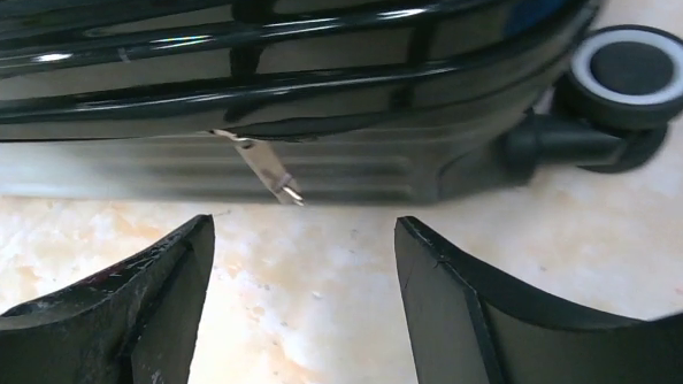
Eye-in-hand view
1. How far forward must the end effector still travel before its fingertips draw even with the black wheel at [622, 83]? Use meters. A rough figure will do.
0.07 m
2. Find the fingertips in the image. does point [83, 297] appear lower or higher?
lower
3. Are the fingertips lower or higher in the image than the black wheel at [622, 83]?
lower
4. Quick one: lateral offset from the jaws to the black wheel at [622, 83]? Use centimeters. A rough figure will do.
14 cm to the right
